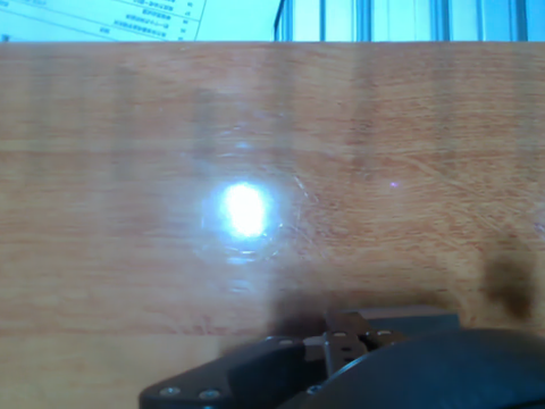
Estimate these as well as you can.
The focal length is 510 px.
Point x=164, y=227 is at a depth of 0.282m.
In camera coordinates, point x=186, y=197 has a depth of 0.284m.
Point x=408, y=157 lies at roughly 0.290m from the camera.
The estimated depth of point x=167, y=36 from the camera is 0.294m.
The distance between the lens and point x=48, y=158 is 0.284m.
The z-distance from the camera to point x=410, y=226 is 0.286m.
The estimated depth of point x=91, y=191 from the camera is 0.283m.
